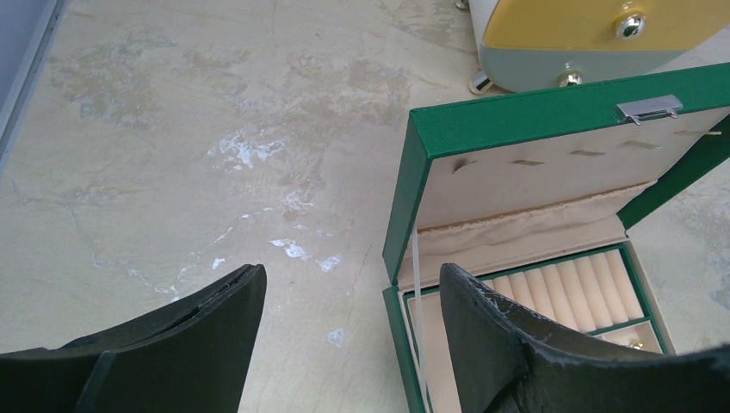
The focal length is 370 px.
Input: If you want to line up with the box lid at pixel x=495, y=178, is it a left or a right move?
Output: Right!
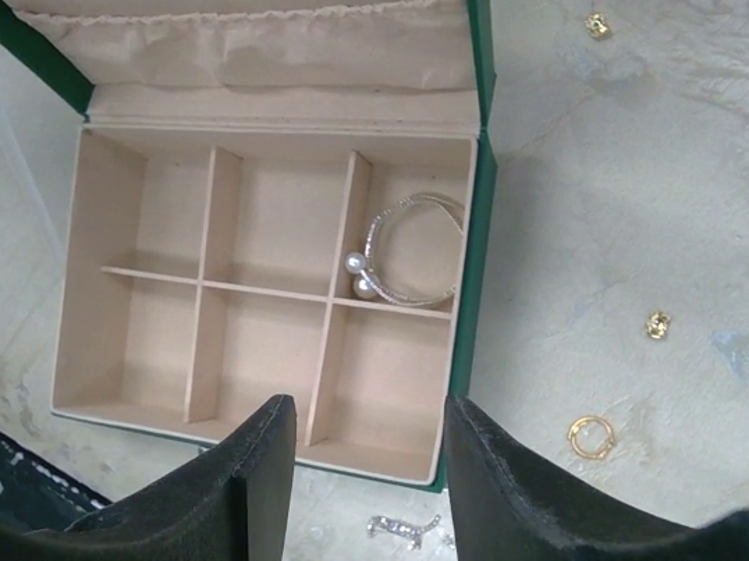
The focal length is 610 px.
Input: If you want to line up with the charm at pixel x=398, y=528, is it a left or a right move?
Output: Right!
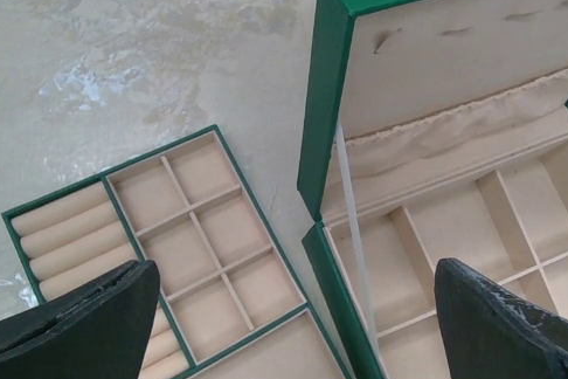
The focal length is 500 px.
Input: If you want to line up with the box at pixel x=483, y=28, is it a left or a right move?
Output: Right!
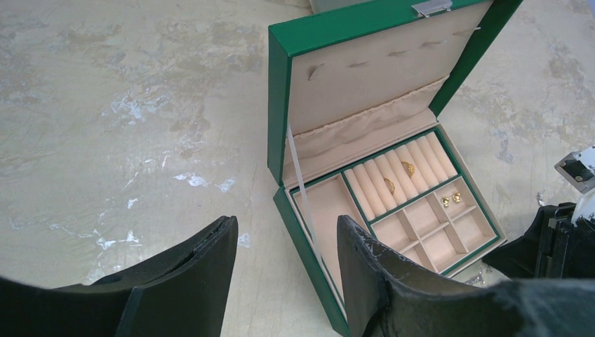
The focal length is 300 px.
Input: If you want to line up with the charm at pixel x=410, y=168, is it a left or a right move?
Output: Right!
